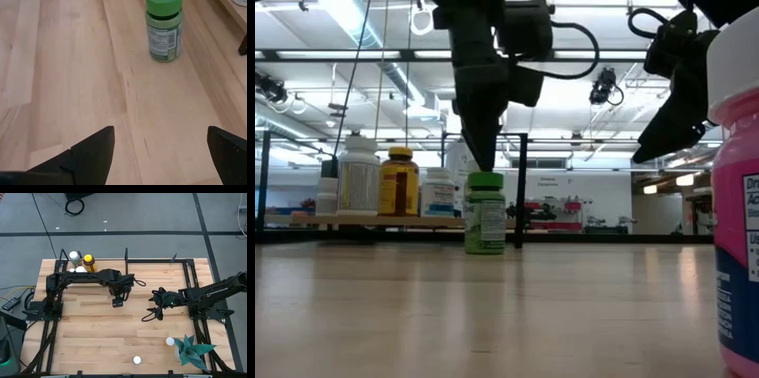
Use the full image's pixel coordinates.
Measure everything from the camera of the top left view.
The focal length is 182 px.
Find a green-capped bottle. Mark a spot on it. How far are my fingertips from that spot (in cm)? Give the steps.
Where the fingertips would meet: pixel (164, 133), depth ≈ 10.9 cm
Green-capped bottle: pixel (164, 31), depth ≈ 23.2 cm
Ahead = object depth - fingertip depth = 23.2 - 10.9 = 12.3 cm
Right of the fingertips ≈ 1.2 cm
Down from the fingertips ≈ -11.0 cm
Straight-line distance = √(ahead² + right² + down²) = √(12.3² + 1.2² + (-11.0)²) = 16.5 cm
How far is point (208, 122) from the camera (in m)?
0.229
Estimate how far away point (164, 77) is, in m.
0.268
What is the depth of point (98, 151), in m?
0.079
